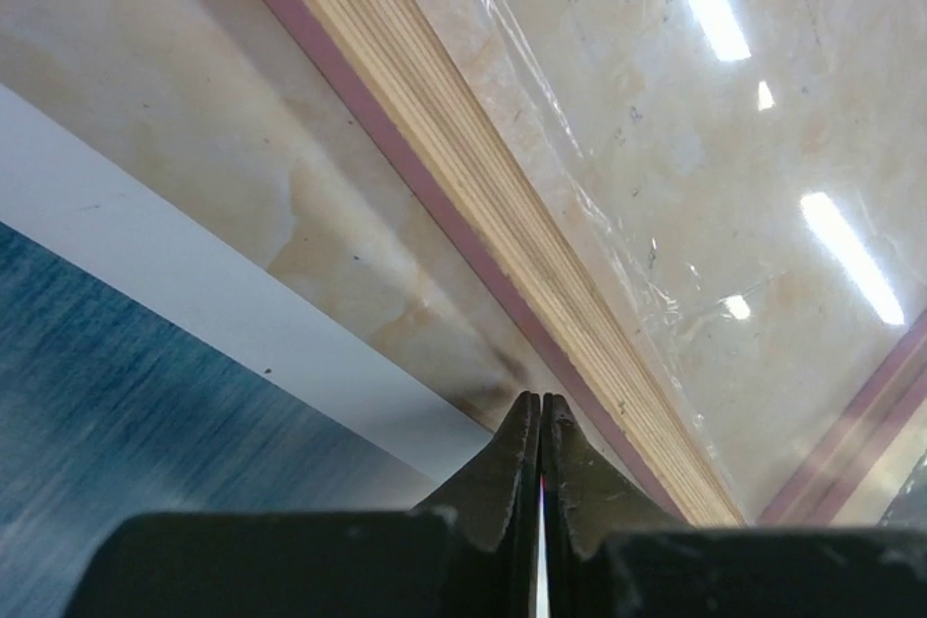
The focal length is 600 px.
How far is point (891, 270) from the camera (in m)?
0.24
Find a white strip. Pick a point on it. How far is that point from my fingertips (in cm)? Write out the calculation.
Where the fingertips would meet: pixel (542, 410), depth ≈ 14.9 cm
White strip: pixel (24, 169), depth ≈ 9.0 cm
Forward = object depth - fingertip depth = 9.0 - 14.9 = -5.9 cm
Right of the fingertips ≈ -7.8 cm
Down from the fingertips ≈ -4.4 cm
Distance = sqrt(forward^2 + right^2 + down^2) = sqrt((-5.9)^2 + (-7.8)^2 + (-4.4)^2) = 10.7 cm
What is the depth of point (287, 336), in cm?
11.8
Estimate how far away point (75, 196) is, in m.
0.09
